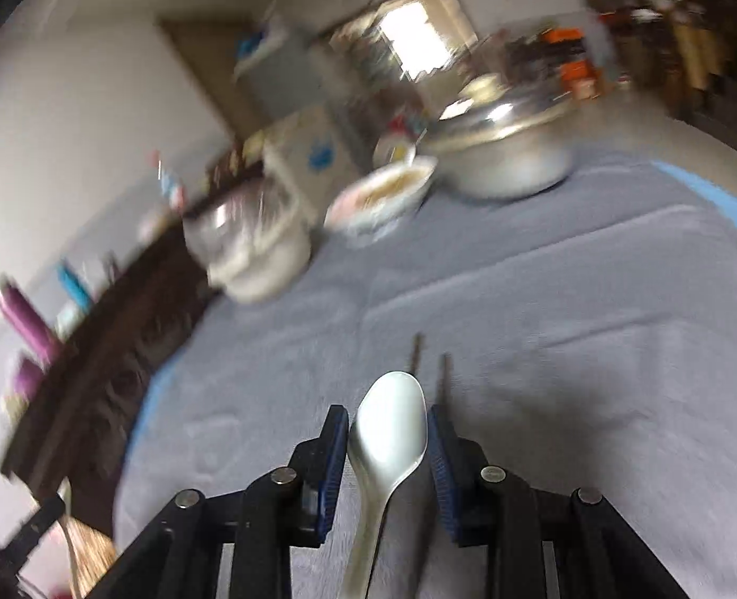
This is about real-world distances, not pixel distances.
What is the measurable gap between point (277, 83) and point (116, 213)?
1.896 metres

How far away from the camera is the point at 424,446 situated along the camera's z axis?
0.108 metres

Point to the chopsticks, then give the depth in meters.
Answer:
[443, 373], 0.207 meters

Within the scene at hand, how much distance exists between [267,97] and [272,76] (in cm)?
21.1

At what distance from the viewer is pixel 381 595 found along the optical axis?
0.112 meters

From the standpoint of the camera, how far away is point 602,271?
0.640ft

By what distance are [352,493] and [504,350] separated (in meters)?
0.131

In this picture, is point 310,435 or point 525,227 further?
point 525,227

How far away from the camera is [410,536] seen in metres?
0.133

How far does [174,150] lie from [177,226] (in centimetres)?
164.2

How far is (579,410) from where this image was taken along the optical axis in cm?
13.8

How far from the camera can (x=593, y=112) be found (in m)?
2.118

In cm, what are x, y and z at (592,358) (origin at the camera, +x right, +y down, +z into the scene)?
(13.0, 3.2, 15.5)

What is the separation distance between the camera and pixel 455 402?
7.31 inches

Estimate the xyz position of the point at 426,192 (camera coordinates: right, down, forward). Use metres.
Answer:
(0.084, -0.159, 0.460)

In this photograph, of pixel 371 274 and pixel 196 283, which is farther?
pixel 196 283

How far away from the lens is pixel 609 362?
14.6cm

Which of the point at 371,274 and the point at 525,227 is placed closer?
the point at 525,227
